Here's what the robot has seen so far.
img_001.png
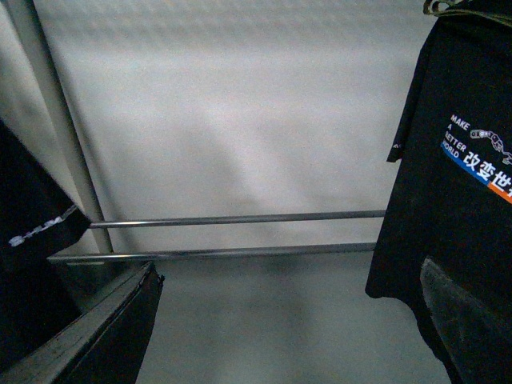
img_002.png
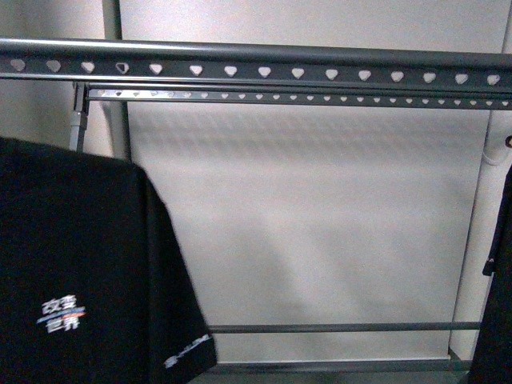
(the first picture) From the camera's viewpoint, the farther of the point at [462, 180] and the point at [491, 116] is the point at [462, 180].
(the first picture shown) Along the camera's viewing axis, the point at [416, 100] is 69 centimeters out.
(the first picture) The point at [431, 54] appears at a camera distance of 63 centimeters.
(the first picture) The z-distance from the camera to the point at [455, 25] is 59 centimeters.
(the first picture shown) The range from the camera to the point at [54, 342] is 7 centimeters.
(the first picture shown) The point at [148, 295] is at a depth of 9 centimeters.
